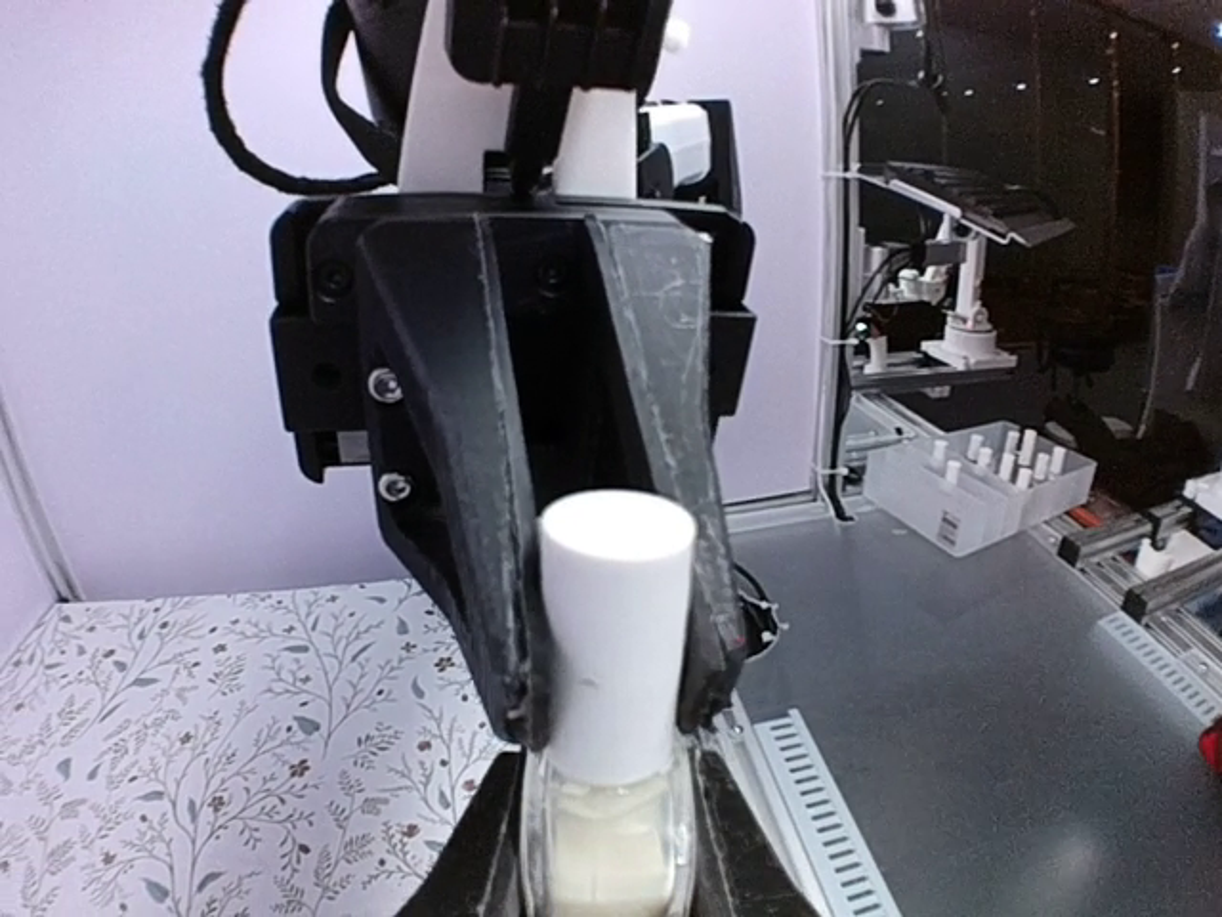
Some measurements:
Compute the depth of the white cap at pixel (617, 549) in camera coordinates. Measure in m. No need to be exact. 0.06
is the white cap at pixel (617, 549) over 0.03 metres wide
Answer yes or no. No
